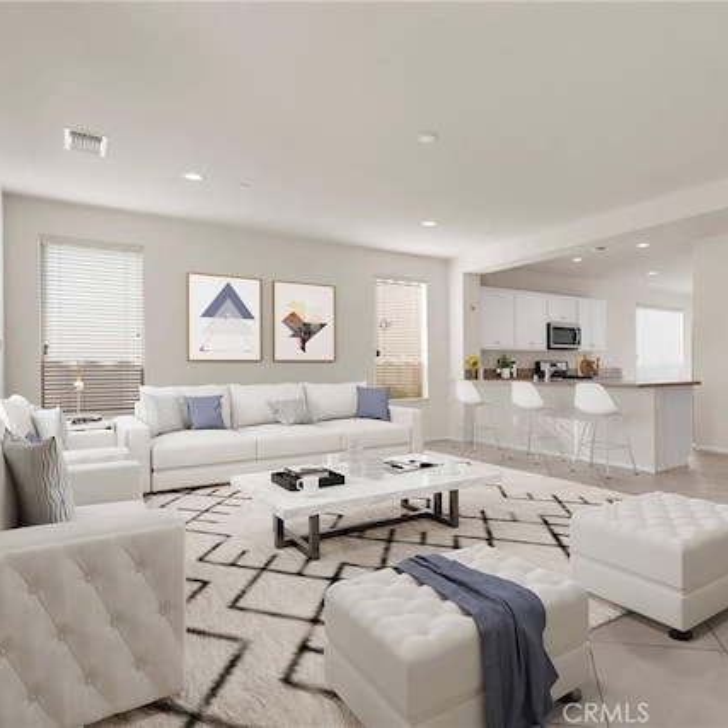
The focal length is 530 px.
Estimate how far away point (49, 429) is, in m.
3.309
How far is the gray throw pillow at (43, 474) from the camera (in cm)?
196.3
